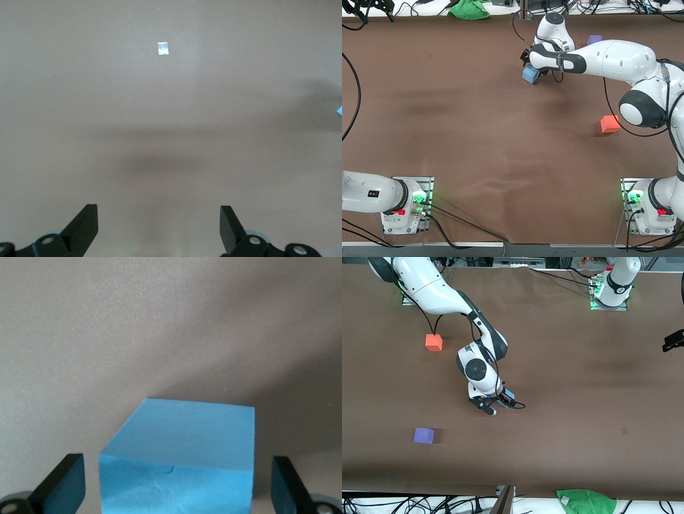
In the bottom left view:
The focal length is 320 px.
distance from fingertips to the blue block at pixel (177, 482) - 4.4 centimetres
